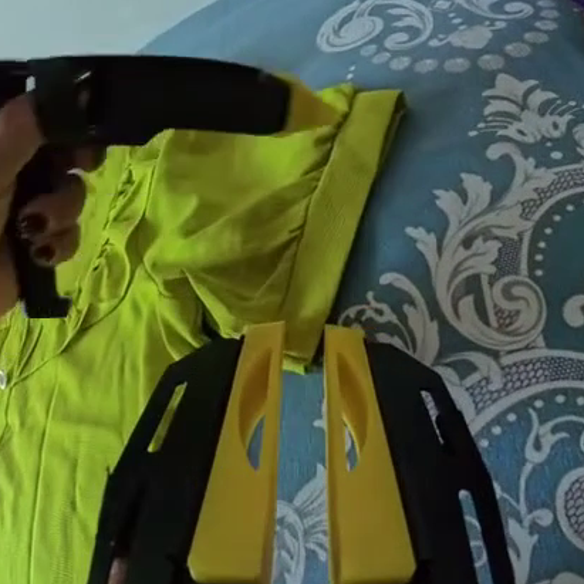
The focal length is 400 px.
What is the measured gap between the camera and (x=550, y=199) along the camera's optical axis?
0.560 ft

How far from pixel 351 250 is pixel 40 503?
12.02 inches

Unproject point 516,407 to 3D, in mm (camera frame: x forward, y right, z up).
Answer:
(140, 91, -44)

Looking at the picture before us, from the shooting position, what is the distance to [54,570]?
21.7 centimetres

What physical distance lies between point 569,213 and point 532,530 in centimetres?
14.3

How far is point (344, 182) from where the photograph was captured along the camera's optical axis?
229mm

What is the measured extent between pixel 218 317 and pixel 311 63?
261mm

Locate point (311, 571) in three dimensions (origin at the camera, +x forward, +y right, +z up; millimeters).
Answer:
(146, 8, -121)

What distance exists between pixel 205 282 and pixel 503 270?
6.33 inches

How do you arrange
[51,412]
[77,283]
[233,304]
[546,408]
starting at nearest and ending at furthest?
[546,408], [233,304], [51,412], [77,283]

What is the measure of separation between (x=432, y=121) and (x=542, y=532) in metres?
0.231

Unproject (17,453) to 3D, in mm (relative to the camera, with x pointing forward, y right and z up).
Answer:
(301, -259, -143)

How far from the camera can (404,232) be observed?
20.5 cm

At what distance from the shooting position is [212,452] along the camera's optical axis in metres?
0.076

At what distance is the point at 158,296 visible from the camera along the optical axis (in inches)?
9.98

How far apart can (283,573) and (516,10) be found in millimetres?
420

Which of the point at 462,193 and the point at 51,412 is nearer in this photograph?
the point at 462,193

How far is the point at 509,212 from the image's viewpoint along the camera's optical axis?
0.179 meters

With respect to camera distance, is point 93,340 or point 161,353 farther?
point 93,340

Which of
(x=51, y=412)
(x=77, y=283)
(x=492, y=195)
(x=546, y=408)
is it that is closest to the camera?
(x=546, y=408)

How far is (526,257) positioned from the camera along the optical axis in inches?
6.50

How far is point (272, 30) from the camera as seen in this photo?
1.377 feet

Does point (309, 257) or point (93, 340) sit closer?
point (309, 257)
